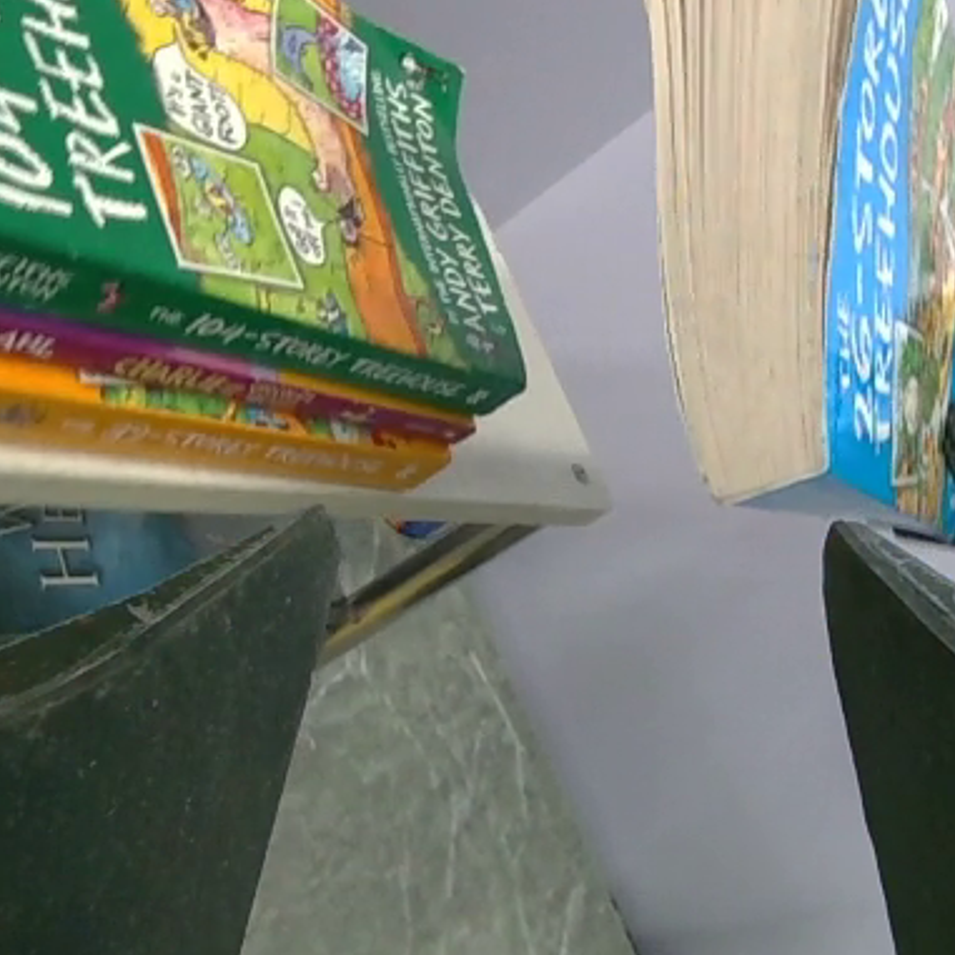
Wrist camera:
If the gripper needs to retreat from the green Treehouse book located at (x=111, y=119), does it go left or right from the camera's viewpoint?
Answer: right
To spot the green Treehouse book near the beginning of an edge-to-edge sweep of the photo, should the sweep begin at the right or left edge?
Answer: left
